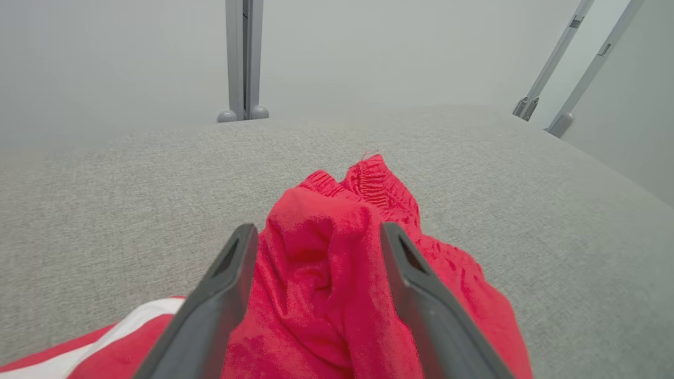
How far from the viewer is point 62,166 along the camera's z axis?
0.25 m

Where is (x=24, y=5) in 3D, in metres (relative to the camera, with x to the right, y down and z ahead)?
(-0.425, -0.253, 0.397)

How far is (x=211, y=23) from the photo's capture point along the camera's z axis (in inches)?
21.06

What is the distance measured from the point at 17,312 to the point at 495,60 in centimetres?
110.4

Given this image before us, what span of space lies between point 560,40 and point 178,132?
1.17 meters

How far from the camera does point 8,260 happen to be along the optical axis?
0.548 feet

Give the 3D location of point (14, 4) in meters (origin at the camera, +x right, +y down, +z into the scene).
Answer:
(-0.433, -0.252, 0.390)

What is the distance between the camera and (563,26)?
985 mm

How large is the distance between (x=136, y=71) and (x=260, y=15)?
0.24m

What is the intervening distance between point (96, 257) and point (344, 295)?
16.1cm

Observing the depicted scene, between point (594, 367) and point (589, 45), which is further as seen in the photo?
point (589, 45)

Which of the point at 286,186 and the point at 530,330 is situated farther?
the point at 286,186

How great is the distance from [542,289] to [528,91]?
110.6 centimetres

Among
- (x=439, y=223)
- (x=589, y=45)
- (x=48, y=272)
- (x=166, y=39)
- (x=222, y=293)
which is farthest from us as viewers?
(x=589, y=45)

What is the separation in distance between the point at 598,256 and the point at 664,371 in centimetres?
10.0

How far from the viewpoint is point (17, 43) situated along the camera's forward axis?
413 mm

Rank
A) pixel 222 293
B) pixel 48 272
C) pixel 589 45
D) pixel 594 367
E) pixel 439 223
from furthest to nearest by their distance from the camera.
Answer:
pixel 589 45 > pixel 439 223 > pixel 594 367 > pixel 48 272 > pixel 222 293

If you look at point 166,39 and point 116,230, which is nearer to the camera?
point 116,230

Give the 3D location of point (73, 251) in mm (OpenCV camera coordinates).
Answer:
(-163, 38, 179)

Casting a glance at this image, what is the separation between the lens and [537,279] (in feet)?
0.77

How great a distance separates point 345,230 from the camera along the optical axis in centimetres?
12.4

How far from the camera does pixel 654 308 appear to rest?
238 mm

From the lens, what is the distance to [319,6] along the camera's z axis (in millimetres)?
617
